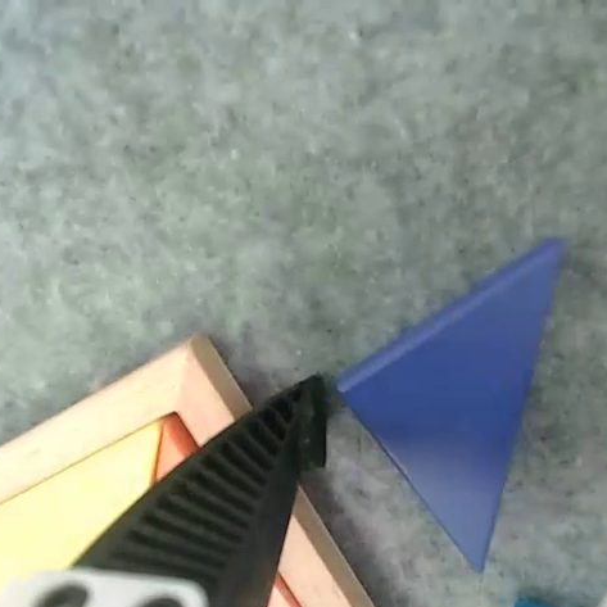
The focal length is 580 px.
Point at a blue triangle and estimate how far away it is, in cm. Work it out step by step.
Location: (438, 394)
Edges: (359, 363), (523, 405)
Size in the image = √((523 - 359)² + (405 - 363)²) = 169 px
True size ≈ 3.4 cm
Distance = focal length · true size / size in the image = 580 · 3.4 / 169 = 11.7 cm
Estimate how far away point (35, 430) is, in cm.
12.8
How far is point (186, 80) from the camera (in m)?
0.12
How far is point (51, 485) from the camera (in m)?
0.13
